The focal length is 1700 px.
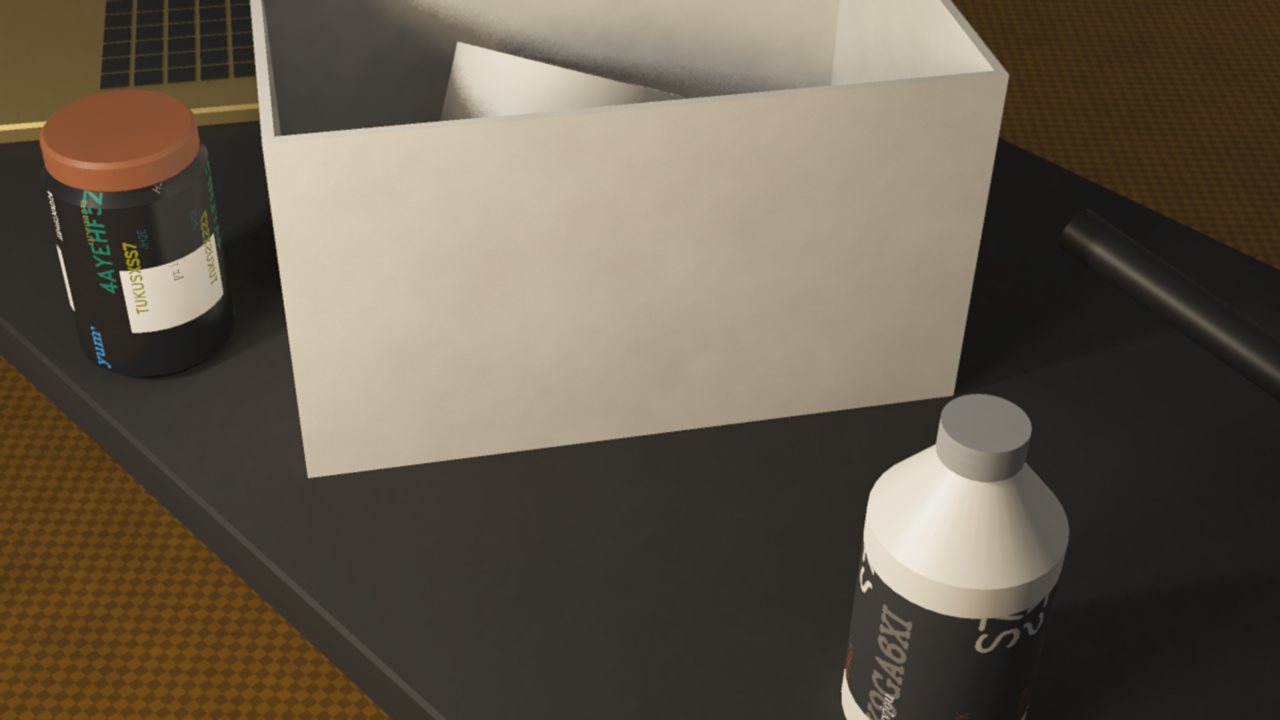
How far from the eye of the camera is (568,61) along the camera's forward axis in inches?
34.26

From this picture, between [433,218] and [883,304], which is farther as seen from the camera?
[883,304]

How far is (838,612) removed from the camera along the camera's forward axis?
2.265 ft

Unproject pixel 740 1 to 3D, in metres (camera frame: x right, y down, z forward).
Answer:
(0.051, -0.183, 0.870)

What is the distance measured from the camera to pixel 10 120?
956 mm

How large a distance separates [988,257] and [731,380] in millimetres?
199

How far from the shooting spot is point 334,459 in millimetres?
744

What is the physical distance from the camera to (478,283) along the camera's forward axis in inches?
27.65

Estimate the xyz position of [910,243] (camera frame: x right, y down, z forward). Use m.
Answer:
(0.117, -0.051, 0.738)

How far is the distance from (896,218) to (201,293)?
317mm

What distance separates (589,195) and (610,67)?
20.8cm

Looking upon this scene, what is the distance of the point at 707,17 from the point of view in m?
0.872

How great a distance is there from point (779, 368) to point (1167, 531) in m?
0.182

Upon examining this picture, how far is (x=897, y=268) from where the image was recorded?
2.446 feet

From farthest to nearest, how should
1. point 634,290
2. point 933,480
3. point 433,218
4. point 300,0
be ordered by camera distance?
point 300,0 > point 634,290 > point 433,218 > point 933,480

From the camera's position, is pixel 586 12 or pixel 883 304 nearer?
pixel 883 304

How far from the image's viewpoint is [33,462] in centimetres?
170.9

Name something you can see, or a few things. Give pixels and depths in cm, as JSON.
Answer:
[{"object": "bottle", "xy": [956, 575], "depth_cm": 56.7}]
